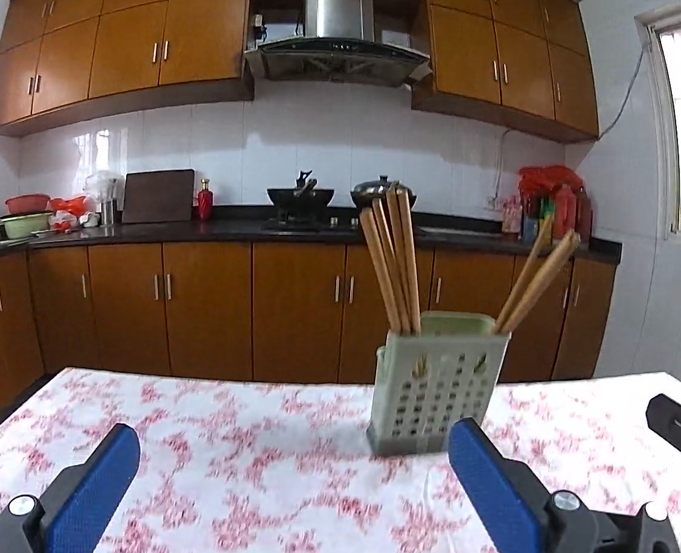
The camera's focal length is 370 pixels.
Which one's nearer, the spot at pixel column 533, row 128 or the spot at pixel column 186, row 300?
The spot at pixel column 186, row 300.
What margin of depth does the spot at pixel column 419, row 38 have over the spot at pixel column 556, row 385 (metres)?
It's 1.11 meters farther away.
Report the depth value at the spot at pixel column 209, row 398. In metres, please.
0.42 meters, roughly.
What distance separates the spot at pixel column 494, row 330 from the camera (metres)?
Somewhere near 0.34 meters.
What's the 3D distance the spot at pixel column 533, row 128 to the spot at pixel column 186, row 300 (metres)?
Looks like 2.05 meters.
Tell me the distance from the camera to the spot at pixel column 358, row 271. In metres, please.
1.47 meters or so.
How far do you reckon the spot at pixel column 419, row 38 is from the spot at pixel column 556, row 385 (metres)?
roughly 1.81 meters
